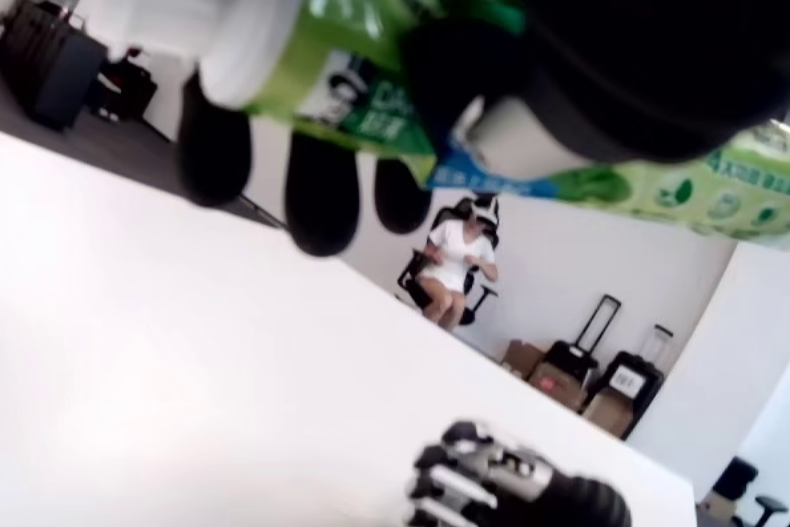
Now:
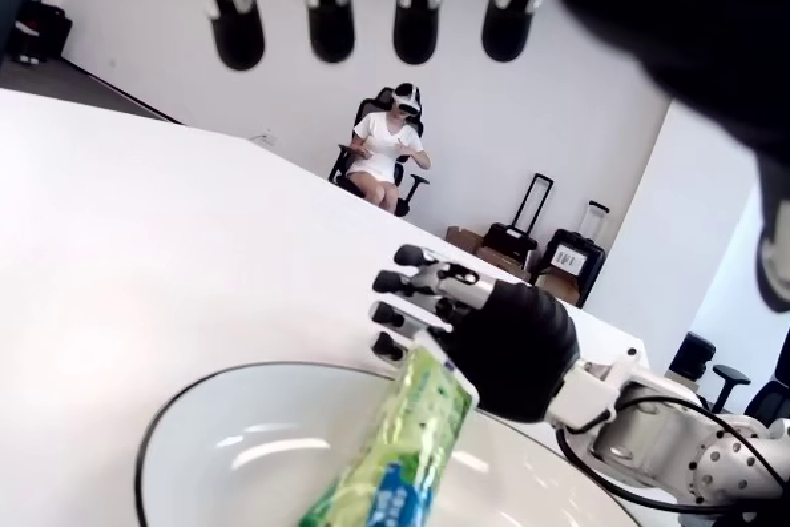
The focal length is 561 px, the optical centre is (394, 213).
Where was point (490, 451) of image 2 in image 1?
out of view
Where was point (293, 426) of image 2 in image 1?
out of view
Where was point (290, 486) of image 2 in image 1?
out of view
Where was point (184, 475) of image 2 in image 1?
out of view
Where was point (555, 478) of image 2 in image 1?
out of view
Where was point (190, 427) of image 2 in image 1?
out of view
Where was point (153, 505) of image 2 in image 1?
out of view
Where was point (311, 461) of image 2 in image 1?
out of view
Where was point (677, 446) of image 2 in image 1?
out of view
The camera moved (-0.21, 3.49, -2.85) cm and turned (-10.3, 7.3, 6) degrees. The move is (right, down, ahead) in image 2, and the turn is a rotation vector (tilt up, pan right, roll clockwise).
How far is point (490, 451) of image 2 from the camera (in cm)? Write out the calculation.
Match in image 1: out of view, so can't triangulate
Depth by eye ≈ 20.3 cm
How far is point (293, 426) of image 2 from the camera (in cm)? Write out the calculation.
Match in image 1: out of view, so can't triangulate
Depth by eye ≈ 17.8 cm
